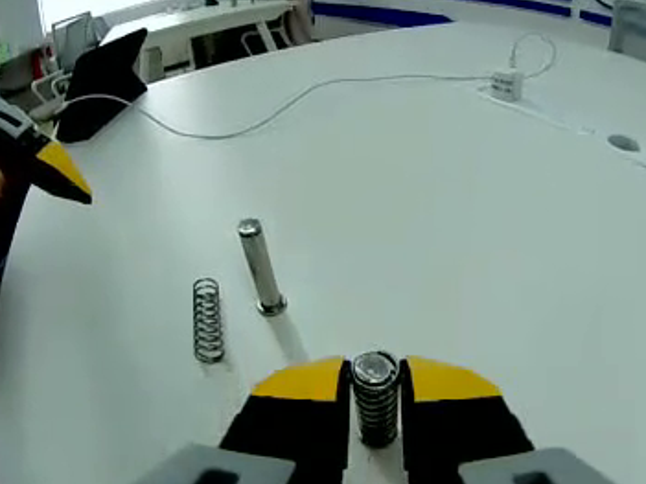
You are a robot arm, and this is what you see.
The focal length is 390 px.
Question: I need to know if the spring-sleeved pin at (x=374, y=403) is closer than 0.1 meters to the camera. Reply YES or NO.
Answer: NO

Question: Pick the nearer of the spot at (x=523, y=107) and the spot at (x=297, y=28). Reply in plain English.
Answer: Between the spot at (x=523, y=107) and the spot at (x=297, y=28), the lens is nearest to the spot at (x=523, y=107).

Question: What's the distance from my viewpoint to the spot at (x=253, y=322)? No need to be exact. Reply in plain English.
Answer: In this image, the depth of the spot at (x=253, y=322) is roughly 0.21 meters.

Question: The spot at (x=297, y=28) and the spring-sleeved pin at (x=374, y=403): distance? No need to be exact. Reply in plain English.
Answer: The 3D distance between the spot at (x=297, y=28) and the spring-sleeved pin at (x=374, y=403) comes to 2.62 meters.

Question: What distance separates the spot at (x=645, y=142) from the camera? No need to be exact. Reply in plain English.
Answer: From the lens, the spot at (x=645, y=142) is about 0.32 meters away.

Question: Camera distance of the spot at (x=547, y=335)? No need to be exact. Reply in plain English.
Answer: The scene depth at the spot at (x=547, y=335) is 0.18 meters.

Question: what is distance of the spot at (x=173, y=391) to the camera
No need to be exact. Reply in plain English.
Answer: Relative to the camera, the spot at (x=173, y=391) sits at a depth of 0.18 meters.

